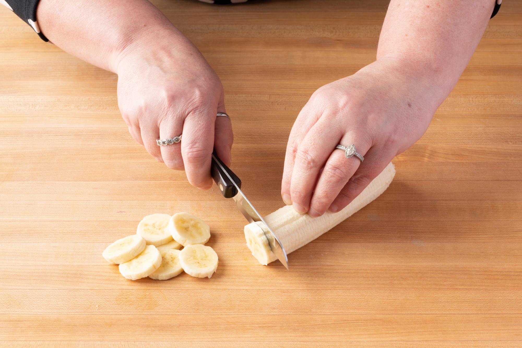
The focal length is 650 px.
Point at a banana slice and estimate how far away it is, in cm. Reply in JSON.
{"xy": [124, 249], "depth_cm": 48.5}
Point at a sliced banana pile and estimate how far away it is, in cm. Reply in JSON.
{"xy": [164, 249], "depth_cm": 50.2}
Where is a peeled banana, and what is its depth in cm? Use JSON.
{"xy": [307, 224], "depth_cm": 49.0}
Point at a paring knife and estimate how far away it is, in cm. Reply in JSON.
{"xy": [242, 202], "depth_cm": 49.6}
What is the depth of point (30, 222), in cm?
51.7
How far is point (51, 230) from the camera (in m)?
0.512
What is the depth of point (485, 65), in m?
0.655
